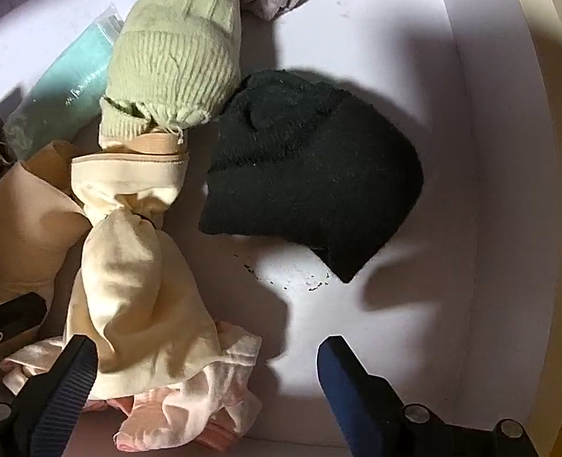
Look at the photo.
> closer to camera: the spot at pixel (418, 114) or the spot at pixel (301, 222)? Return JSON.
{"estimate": "spot at pixel (301, 222)"}
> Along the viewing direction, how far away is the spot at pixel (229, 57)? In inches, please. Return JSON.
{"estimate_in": 5.0}
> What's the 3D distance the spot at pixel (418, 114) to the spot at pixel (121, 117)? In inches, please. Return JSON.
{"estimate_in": 5.1}
